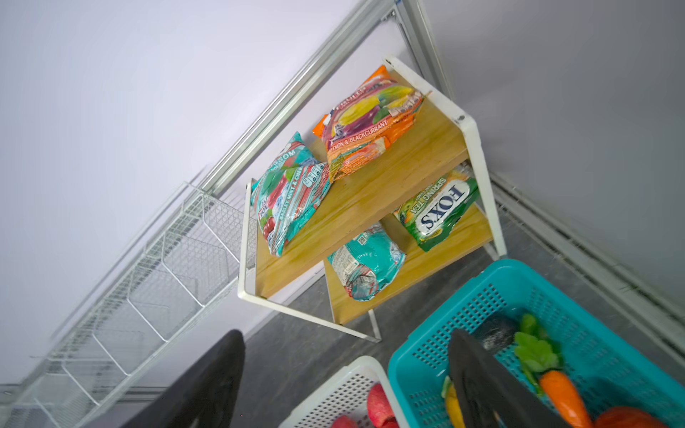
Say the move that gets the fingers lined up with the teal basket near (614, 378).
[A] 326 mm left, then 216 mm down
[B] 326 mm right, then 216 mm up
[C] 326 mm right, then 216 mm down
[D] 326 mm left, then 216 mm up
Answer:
[C] 326 mm right, then 216 mm down
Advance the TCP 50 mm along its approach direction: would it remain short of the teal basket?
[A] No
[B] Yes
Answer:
[B] Yes
